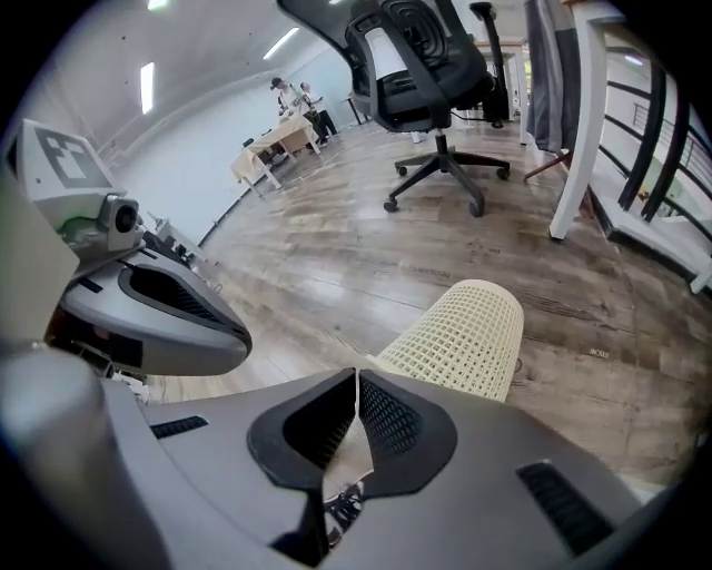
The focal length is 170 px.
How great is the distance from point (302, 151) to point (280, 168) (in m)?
0.631

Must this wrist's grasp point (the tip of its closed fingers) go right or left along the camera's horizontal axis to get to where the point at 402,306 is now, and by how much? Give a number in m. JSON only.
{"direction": "right", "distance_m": 0.145}

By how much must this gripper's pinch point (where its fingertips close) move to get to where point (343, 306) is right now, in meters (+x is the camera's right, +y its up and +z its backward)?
(-0.049, -0.021, -0.498)

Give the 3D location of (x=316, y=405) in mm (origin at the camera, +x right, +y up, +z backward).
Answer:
(-20, -56, -67)

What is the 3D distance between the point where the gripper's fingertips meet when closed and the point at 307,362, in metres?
0.511

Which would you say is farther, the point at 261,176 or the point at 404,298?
the point at 261,176

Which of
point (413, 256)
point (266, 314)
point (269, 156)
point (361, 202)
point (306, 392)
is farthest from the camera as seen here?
point (269, 156)

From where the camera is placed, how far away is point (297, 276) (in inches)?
31.70

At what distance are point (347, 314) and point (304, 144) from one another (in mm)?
3092

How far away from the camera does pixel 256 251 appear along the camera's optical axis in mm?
1211

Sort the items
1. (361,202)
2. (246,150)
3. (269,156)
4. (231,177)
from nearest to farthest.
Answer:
1. (361,202)
2. (246,150)
3. (231,177)
4. (269,156)

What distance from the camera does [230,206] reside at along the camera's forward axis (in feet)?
10.489

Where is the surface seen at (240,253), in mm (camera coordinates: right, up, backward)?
(-1095, 310, -1356)

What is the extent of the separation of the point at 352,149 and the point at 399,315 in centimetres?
223.7

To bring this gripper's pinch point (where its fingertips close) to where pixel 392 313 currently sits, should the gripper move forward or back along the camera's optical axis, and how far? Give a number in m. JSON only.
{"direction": "forward", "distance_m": 0.411}

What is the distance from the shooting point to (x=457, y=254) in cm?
52.7

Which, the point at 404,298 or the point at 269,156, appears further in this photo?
the point at 269,156

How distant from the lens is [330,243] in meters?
0.839

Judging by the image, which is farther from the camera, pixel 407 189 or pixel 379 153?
pixel 379 153

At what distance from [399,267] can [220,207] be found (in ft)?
14.739

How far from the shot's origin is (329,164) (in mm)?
1743

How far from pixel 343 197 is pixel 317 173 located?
1.022 metres

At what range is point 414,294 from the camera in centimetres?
52.0

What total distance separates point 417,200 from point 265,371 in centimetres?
103.6

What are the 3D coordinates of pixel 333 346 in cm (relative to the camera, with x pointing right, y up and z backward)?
(-8.4, -20.0, -53.4)

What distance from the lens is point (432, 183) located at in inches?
31.32

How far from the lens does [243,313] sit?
2.782 ft
